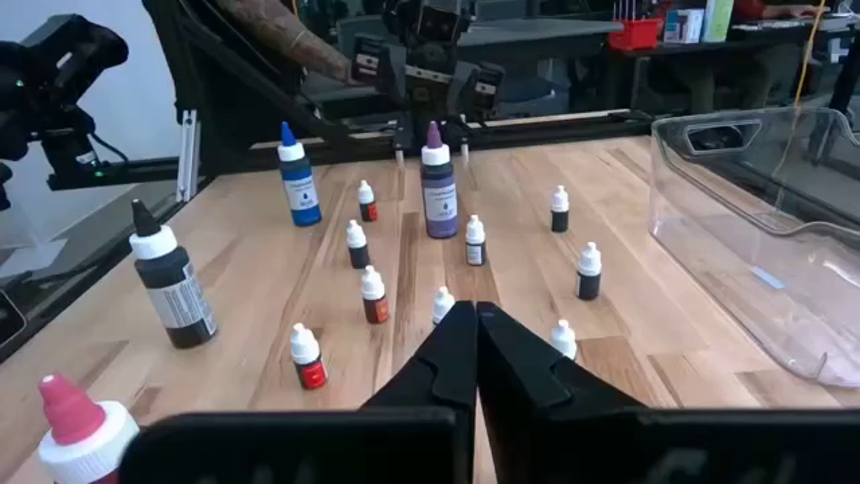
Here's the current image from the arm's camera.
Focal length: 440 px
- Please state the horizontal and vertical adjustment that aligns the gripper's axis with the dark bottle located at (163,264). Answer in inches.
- left: 8.2 inches, down: 2.7 inches
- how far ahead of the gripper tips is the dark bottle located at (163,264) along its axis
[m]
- approximately 0.191 meters
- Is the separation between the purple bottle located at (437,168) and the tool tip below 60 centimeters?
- yep
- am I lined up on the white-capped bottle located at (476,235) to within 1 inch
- nope
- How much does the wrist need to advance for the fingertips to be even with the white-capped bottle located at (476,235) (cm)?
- approximately 28.2 centimeters
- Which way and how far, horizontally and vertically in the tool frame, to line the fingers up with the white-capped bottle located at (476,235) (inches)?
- right: 1.0 inches, down: 3.1 inches
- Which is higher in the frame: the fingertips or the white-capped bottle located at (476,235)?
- the white-capped bottle located at (476,235)
